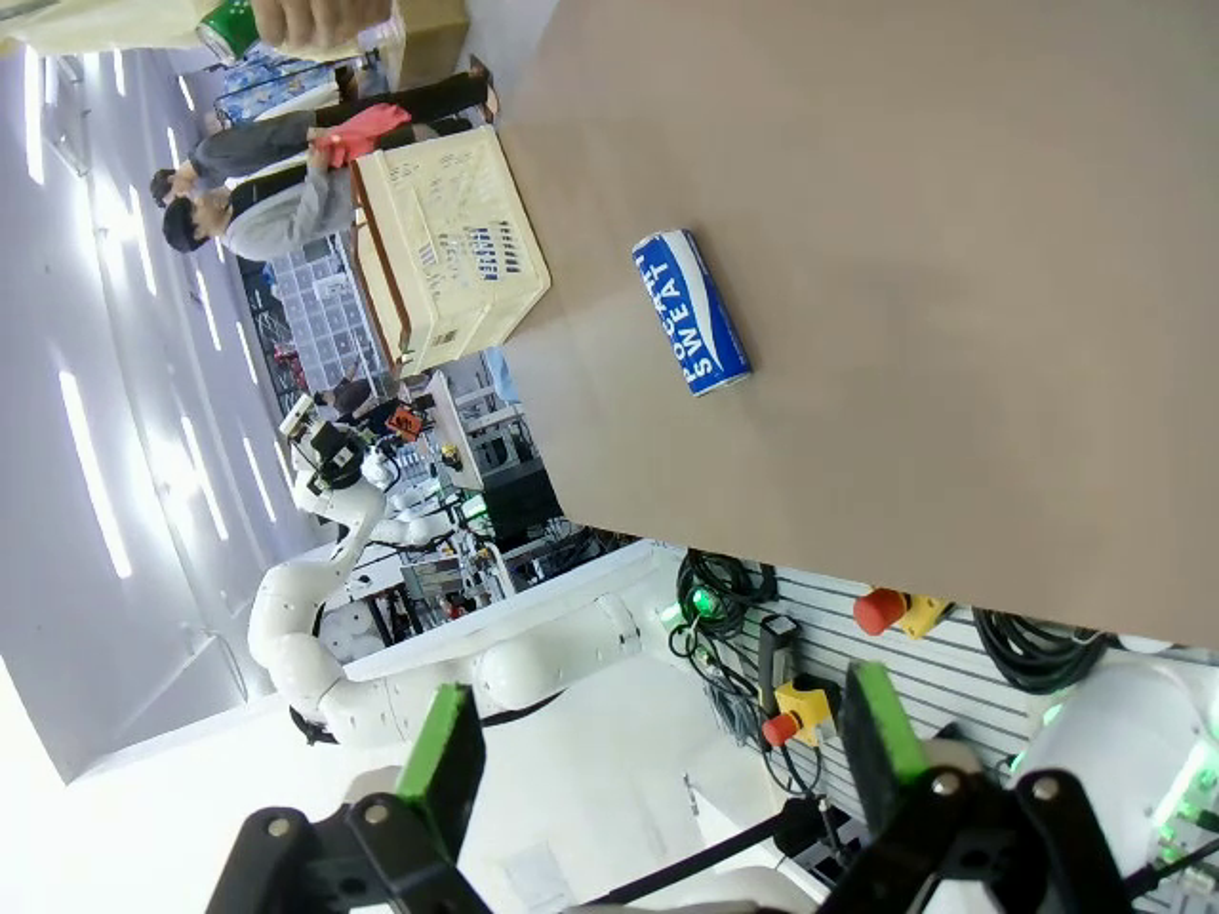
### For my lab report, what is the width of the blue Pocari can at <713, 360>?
roughly 4.8 cm

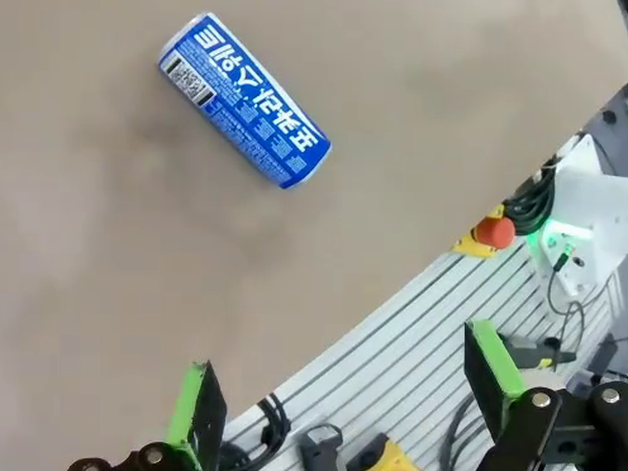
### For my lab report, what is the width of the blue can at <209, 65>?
roughly 5.3 cm

